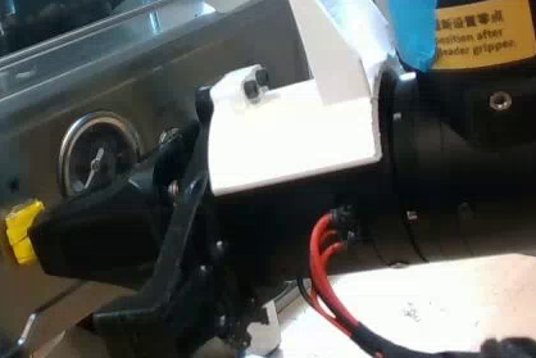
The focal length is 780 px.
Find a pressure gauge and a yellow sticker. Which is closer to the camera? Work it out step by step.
Pressure gauge: at (100, 144), depth ~ 32.3 cm
Yellow sticker: at (487, 34), depth ~ 22.8 cm
Comparison: 22.8 < 32.3
Closer: yellow sticker
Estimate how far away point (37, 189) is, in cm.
30.2
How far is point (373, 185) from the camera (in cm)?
25.9
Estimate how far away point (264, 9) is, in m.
0.39
